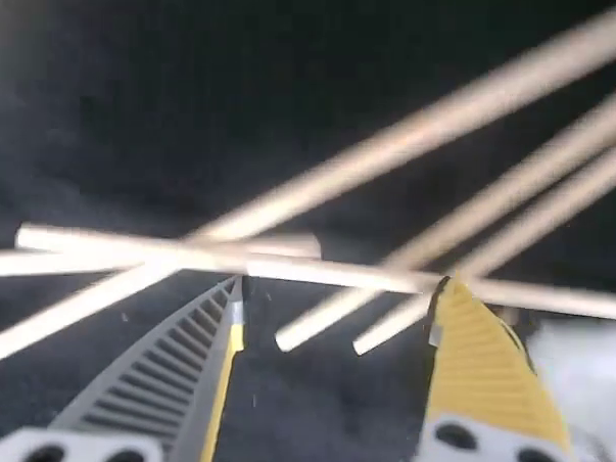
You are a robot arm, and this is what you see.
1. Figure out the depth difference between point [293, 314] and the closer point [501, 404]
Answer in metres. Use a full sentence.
The additional distance from the camera to point [293, 314], beyond point [501, 404], is 0.061 m.
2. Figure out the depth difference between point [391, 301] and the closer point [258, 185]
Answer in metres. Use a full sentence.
The additional distance from the camera to point [391, 301], beyond point [258, 185], is 0.021 m.
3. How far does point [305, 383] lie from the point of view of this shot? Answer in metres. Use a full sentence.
The depth of point [305, 383] is 0.160 m.
